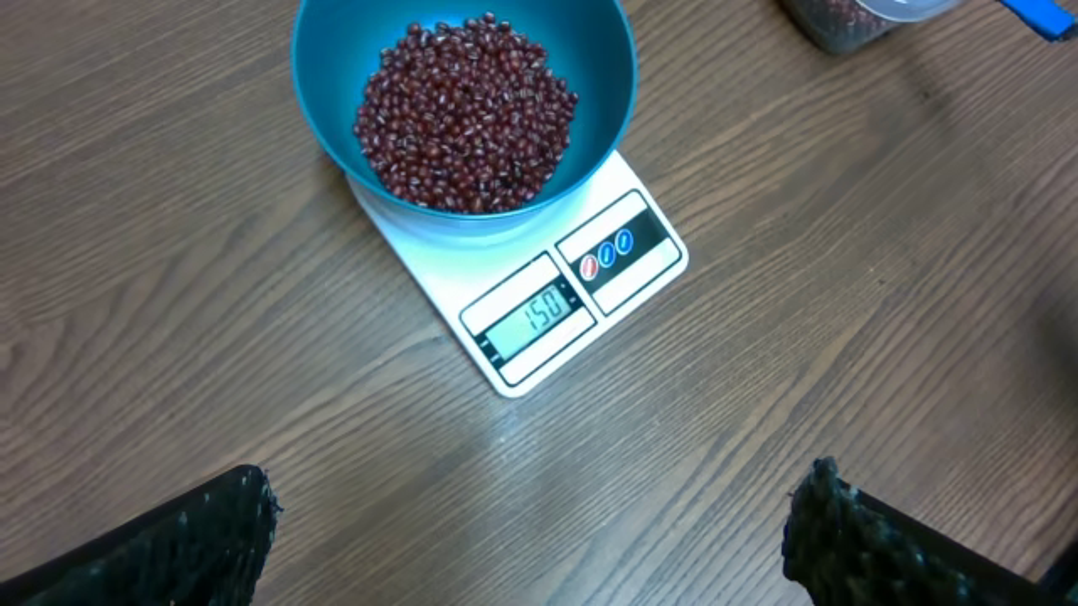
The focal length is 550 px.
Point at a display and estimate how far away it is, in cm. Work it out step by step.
Pixel: (533, 318)
Opposite edges: (495, 346), (563, 297)
Apparent size = √((563 - 495)² + (346 - 297)²) = 84 px
Real size ≈ 5.1 cm
Depth = focal length × real size / apparent size = 550 × 5.1 / 84 = 33.4 cm
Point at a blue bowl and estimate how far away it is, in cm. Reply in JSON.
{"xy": [346, 27], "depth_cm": 28.6}
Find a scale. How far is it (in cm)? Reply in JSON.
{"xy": [533, 285], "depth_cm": 33.2}
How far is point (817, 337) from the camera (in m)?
0.37
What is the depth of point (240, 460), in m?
0.31
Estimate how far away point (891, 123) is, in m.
0.41
